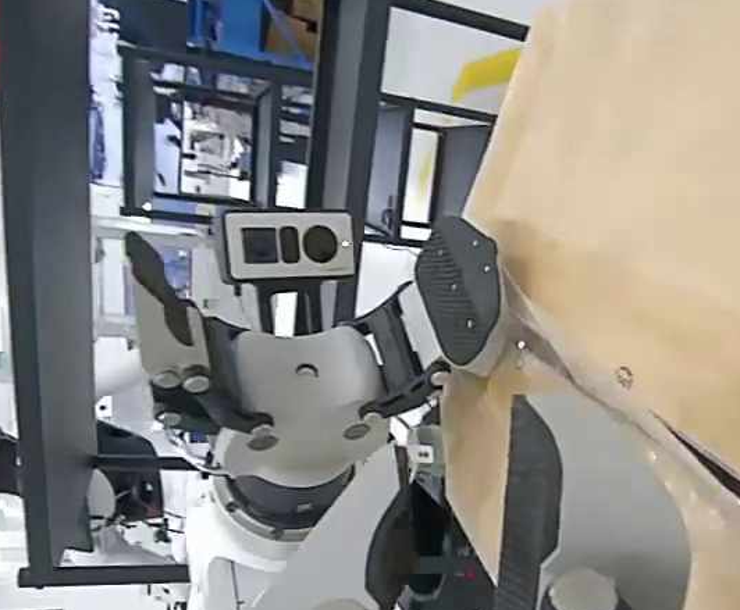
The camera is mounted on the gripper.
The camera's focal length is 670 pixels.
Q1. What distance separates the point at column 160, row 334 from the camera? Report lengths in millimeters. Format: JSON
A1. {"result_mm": 232}

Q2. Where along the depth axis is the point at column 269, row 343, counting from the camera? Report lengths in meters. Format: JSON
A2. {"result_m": 0.279}

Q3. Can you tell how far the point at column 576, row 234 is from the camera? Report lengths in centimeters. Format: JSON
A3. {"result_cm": 23.2}

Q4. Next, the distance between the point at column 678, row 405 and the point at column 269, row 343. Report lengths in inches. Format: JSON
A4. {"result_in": 6.5}

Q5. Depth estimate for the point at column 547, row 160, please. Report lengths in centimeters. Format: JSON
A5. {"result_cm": 26.5}

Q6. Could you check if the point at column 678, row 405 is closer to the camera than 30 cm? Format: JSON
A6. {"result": true}

